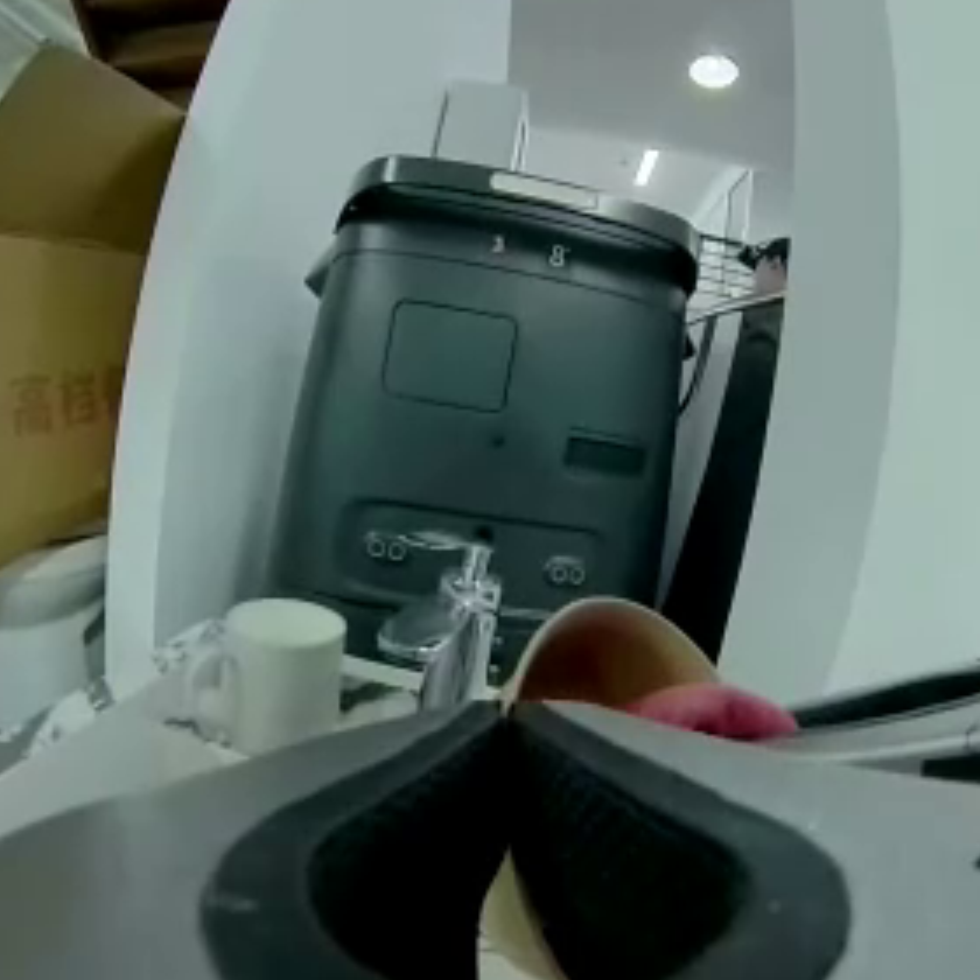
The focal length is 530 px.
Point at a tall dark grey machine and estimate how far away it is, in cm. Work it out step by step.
Position in the image: (498, 397)
Edge pixels: (301, 393), (669, 442)
Size in the image = √((669 - 301)² + (442 - 393)²) = 371 px
Actual size ≈ 50.8 cm
Distance = focal length × actual size / size in the image = 530 × 50.8 / 371 = 72.6 cm
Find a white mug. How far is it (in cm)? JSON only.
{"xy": [288, 670], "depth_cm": 32.0}
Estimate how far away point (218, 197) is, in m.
0.653
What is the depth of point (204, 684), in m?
0.322
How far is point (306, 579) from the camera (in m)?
0.670
